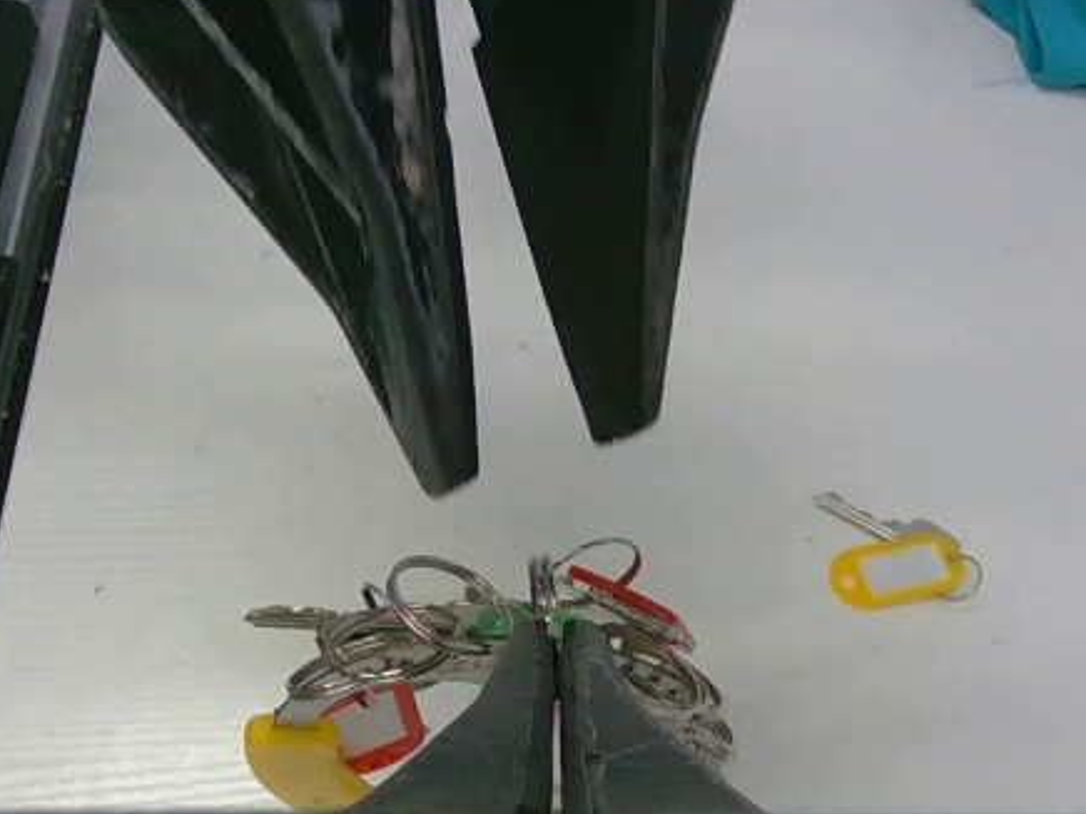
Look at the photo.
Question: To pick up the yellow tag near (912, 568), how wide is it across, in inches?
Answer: ~0.9 in

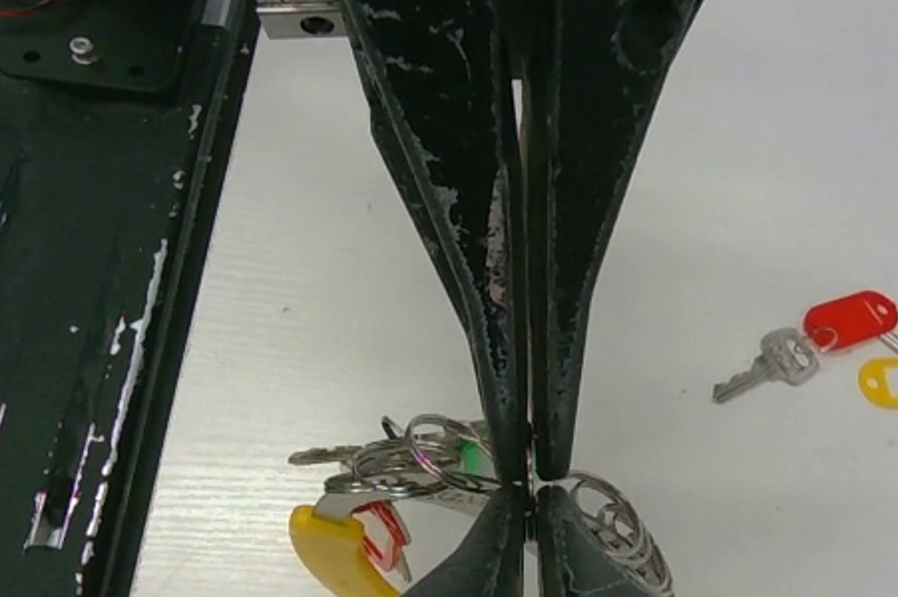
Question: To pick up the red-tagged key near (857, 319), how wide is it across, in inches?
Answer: ~0.9 in

